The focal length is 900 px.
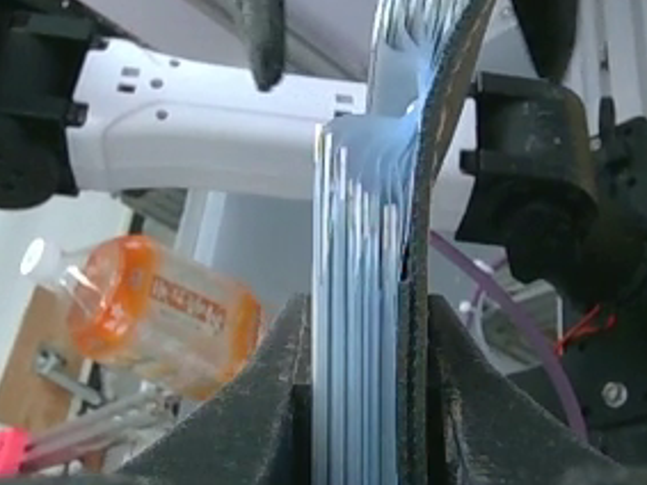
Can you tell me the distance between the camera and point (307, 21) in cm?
80.5

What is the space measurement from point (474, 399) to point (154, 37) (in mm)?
768

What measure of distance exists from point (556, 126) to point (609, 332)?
13.6 centimetres

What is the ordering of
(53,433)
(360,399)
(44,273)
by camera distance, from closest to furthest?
(360,399), (44,273), (53,433)

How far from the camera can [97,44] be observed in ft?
1.462

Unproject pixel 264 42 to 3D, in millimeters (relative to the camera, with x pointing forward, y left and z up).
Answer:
(160, 10, 36)

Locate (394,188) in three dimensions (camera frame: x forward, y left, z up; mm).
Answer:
(103, -8, 6)

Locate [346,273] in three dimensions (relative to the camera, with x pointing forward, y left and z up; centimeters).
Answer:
(10.4, -0.3, -0.4)

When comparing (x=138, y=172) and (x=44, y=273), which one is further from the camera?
(x=44, y=273)

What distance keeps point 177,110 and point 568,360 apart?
27.1cm

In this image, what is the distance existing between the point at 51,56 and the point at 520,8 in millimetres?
319

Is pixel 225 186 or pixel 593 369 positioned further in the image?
pixel 593 369

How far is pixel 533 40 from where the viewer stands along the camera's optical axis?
167 mm

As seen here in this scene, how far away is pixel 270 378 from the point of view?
0.346 ft

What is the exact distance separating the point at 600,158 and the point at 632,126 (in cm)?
2.9

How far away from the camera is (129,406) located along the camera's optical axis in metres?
0.873

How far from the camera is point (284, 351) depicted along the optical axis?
115mm

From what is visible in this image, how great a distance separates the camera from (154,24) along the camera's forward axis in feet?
2.624

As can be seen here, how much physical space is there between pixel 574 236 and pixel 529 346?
0.373ft

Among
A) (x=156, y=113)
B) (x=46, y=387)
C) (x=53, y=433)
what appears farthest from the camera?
(x=46, y=387)

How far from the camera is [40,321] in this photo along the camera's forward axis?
9.513ft

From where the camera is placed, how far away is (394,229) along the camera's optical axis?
0.334ft
